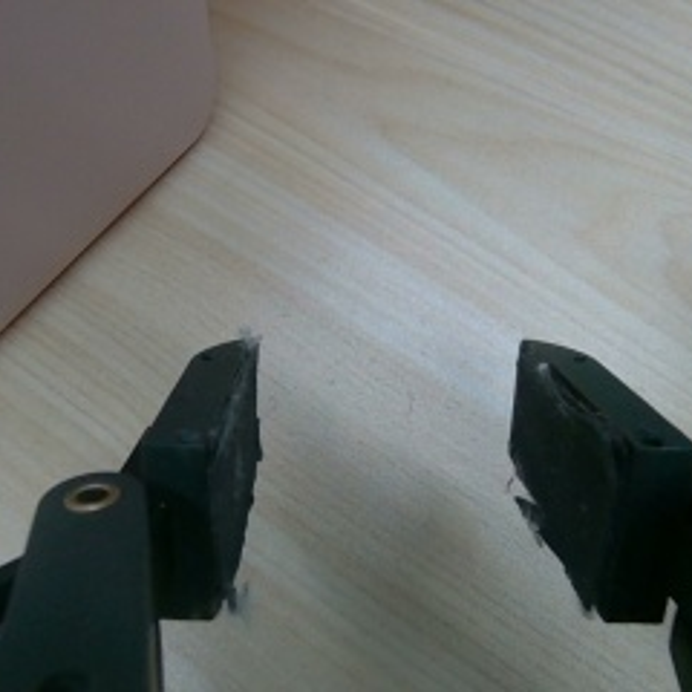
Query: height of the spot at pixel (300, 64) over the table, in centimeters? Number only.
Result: 0.0
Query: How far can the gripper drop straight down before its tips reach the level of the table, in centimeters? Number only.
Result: 2.0
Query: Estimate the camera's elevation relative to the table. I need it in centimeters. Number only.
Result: 12.5
